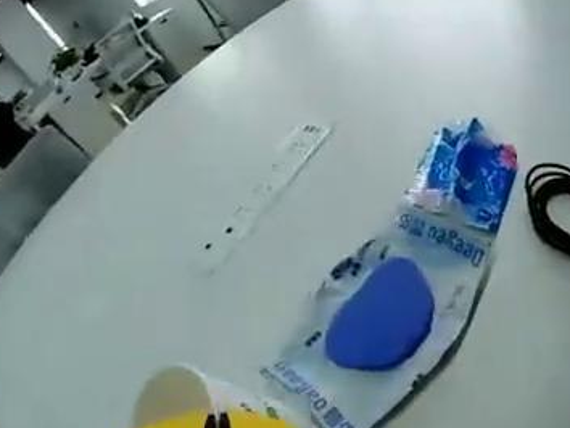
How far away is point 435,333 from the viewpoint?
24.2cm

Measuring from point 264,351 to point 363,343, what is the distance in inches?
3.70

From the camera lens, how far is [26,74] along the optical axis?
12.682 ft

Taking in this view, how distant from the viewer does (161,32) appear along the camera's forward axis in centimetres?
276.8

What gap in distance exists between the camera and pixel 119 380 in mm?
322

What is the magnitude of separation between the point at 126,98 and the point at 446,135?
3.17 metres

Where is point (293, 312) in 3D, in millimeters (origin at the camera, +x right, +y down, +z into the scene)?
(10, 92, 312)

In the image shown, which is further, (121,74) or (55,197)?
(121,74)

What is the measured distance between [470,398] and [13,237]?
101.8 cm

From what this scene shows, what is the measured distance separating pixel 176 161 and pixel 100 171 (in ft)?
0.90

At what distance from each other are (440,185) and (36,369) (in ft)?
2.00

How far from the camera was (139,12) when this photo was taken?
3.58 meters

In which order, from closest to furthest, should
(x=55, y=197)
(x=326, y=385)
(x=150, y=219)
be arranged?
(x=326, y=385) < (x=150, y=219) < (x=55, y=197)

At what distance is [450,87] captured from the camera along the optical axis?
453mm

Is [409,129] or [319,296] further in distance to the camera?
[409,129]

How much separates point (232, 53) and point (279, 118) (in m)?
0.46

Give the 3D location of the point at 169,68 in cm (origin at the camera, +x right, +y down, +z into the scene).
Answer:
(-104.3, -145.6, 297.3)

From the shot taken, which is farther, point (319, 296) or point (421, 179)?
point (421, 179)

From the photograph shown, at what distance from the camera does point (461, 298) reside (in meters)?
0.25

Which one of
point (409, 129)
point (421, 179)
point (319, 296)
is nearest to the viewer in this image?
point (319, 296)

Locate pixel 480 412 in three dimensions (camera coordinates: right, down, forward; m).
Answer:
(0.158, 0.138, 0.194)

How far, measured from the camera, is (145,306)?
38.4 centimetres

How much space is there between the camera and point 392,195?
36.3 centimetres
